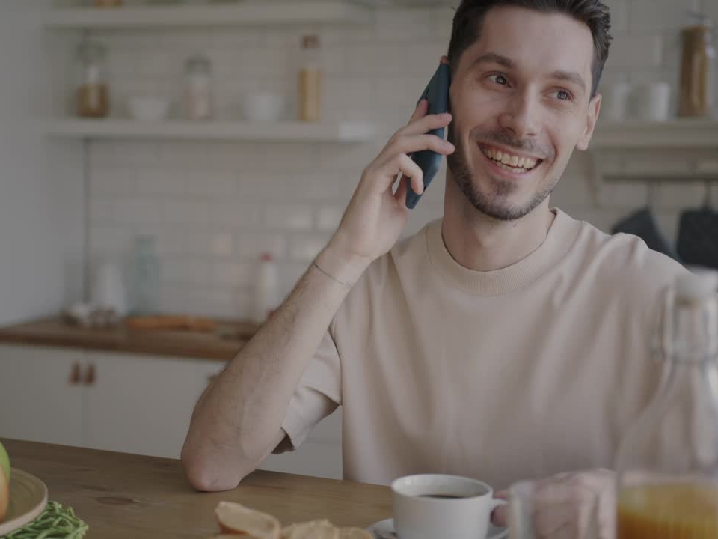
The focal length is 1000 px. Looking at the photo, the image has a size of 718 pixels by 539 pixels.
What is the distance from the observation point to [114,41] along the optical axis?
13.6 feet

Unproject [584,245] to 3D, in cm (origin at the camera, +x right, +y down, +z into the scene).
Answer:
(41, -4, 183)

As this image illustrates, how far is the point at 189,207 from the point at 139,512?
2.77 meters

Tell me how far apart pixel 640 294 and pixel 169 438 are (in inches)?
87.4

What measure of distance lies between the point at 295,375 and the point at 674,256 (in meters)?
2.03

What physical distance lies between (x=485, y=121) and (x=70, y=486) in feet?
3.12

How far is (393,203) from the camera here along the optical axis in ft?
5.96

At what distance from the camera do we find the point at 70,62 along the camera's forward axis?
13.5ft

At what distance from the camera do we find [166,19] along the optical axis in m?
3.82

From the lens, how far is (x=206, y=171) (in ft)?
13.3

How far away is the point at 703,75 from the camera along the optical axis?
131 inches

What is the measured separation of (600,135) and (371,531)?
7.73 ft

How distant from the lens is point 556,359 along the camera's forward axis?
1728 millimetres

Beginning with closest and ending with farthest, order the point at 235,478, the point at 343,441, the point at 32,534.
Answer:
the point at 32,534, the point at 235,478, the point at 343,441

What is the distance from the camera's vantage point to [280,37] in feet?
12.8

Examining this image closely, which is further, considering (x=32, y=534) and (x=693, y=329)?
(x=32, y=534)

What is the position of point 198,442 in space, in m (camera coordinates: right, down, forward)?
(-0.26, 0.28, 1.60)

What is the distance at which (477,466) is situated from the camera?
1.73 metres

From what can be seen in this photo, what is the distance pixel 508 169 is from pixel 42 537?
39.8 inches

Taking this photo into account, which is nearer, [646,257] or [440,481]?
[440,481]

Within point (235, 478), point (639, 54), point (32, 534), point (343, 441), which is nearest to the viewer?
point (32, 534)

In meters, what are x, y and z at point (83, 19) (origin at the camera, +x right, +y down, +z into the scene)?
(-1.08, -0.98, 3.88)
